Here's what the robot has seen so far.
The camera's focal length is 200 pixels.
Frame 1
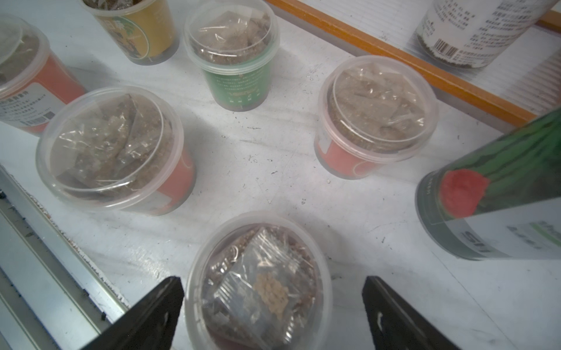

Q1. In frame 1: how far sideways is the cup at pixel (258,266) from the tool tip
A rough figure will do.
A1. 1 cm left

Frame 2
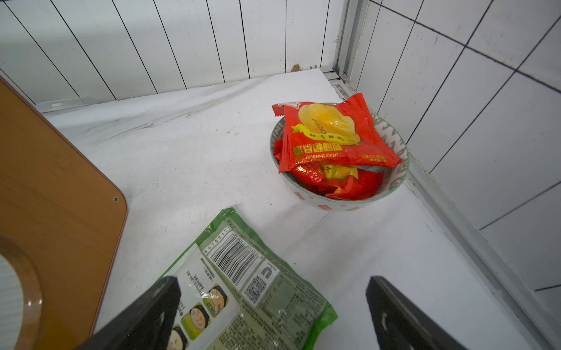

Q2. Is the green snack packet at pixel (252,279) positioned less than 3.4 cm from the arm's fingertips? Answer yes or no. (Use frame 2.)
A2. no

